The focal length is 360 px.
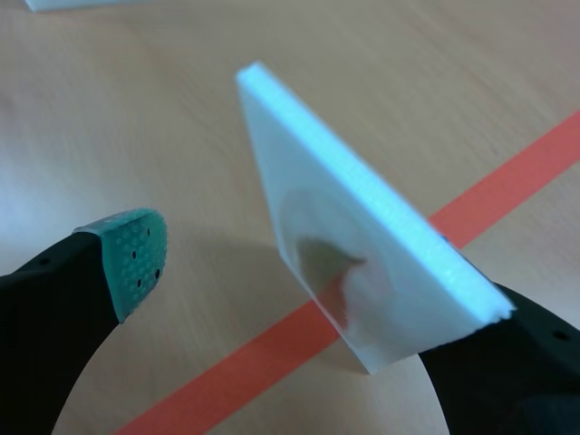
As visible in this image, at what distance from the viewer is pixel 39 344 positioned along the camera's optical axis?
7.7cm

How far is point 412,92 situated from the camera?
0.207 m

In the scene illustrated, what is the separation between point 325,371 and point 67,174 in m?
0.180

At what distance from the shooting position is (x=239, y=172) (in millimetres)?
194

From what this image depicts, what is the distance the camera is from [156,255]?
0.123 metres

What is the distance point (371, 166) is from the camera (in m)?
0.189

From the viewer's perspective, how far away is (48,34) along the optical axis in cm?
25.6

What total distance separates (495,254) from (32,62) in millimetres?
316

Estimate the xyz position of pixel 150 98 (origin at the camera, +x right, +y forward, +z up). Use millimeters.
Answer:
(-92, 223, 74)

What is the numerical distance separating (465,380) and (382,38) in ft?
0.689

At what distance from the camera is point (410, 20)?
0.231 metres

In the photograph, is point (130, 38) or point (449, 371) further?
point (130, 38)

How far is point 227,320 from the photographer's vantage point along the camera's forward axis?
0.163 metres

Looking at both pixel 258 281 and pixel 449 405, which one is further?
pixel 258 281

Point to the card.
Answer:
(362,263)

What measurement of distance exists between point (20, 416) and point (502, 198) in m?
0.196

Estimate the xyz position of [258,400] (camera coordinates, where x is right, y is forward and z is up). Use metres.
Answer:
(-0.015, 0.148, -0.077)

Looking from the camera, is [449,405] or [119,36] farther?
[119,36]
